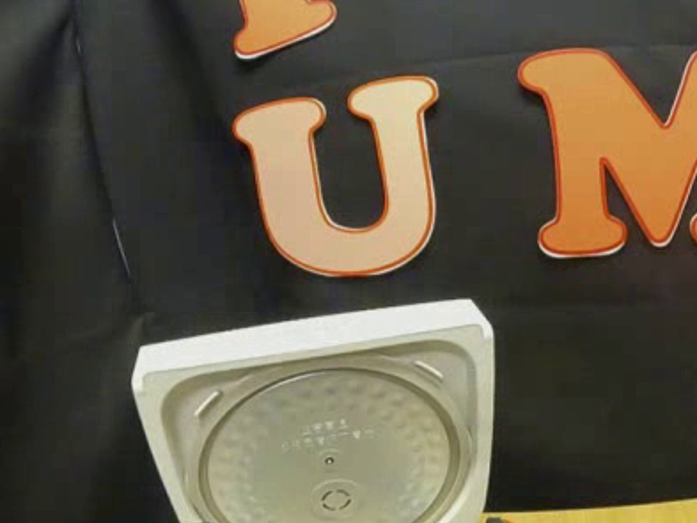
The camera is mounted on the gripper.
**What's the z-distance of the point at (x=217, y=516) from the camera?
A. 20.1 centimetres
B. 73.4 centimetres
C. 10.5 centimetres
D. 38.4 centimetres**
D.

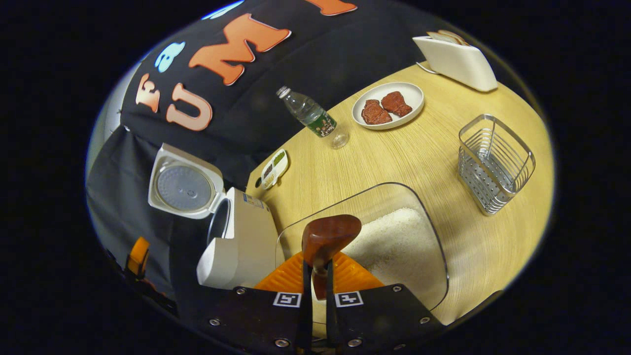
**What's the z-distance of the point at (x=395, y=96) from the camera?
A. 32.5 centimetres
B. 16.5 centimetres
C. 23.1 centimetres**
A.

